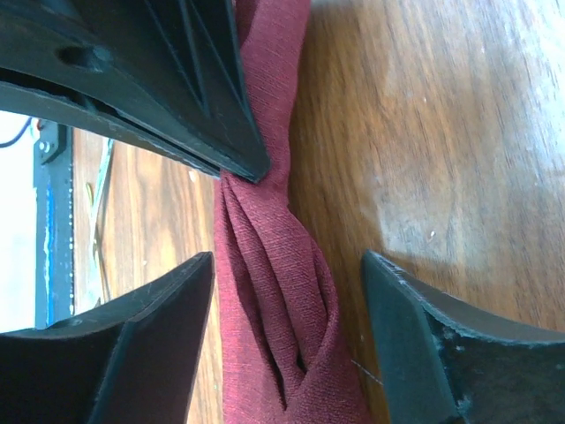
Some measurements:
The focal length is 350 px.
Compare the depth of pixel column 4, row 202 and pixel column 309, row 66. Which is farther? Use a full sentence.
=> Comparing pixel column 309, row 66 and pixel column 4, row 202, the more distant object is pixel column 4, row 202.
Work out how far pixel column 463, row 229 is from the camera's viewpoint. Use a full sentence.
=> The photo places pixel column 463, row 229 at a depth of 0.128 m.
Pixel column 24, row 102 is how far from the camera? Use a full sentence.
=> Along the camera's viewing axis, pixel column 24, row 102 is 0.088 m out.
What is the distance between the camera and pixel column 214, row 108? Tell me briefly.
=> Pixel column 214, row 108 is at a depth of 0.118 m.
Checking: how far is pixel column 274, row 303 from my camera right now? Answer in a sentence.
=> The distance from the camera to pixel column 274, row 303 comes out to 0.128 m.
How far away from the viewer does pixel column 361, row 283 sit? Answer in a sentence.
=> The distance from the camera to pixel column 361, row 283 comes out to 0.154 m.
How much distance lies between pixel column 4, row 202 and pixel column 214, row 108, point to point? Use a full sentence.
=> Measured point to point, pixel column 4, row 202 and pixel column 214, row 108 are 0.640 m apart.
